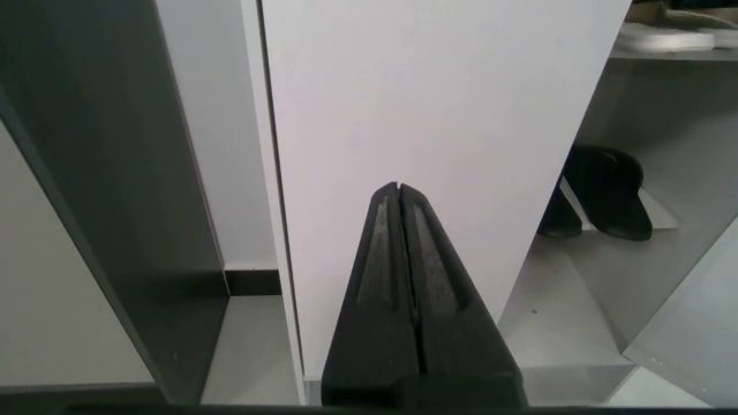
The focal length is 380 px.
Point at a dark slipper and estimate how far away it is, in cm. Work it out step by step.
Pixel: (603, 172)
Opposite edges: (577, 198), (640, 187)
Size in pixels = √((640 − 577)² + (198 − 187)²) = 64 px
Real size ≈ 8.9 cm
Distance from the camera = focal length × real size ÷ size in pixels = 380 × 8.9 ÷ 64 = 52.8 cm
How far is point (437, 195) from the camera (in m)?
0.37
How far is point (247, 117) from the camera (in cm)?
61.5
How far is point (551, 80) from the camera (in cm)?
30.4
